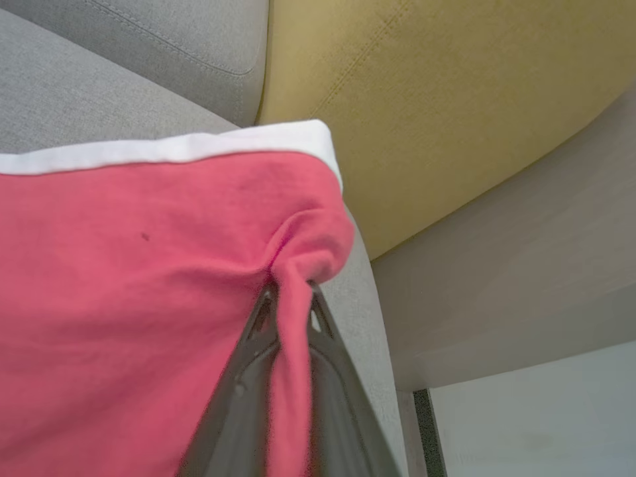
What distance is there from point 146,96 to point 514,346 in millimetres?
558

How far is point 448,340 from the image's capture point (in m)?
0.49

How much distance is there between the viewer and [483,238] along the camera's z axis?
0.50m

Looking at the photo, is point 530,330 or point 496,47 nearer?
point 496,47

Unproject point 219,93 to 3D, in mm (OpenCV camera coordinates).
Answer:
(-121, -177, 403)

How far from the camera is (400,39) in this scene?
324 millimetres

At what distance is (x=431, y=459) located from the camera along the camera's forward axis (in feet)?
2.30

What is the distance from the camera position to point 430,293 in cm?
53.6

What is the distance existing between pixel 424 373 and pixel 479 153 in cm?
41.8

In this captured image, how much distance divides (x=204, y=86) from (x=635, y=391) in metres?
0.76

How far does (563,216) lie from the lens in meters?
0.43

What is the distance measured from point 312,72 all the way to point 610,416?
0.68 metres

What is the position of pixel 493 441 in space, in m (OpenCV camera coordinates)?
(0.343, 0.396, 0.630)

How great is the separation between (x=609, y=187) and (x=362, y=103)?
304 mm

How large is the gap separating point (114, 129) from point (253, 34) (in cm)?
35.6

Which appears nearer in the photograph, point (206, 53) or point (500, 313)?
point (206, 53)

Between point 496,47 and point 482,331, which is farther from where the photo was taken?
point 482,331

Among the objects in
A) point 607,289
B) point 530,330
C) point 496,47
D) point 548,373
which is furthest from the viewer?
point 548,373

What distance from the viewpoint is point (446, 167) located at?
43.0 cm

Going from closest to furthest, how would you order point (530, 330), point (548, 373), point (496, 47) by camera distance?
1. point (496, 47)
2. point (530, 330)
3. point (548, 373)

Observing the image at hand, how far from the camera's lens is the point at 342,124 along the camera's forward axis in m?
0.38

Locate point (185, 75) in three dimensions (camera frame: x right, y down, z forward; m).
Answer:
(-0.152, -0.186, 0.374)

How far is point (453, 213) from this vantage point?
55.0cm
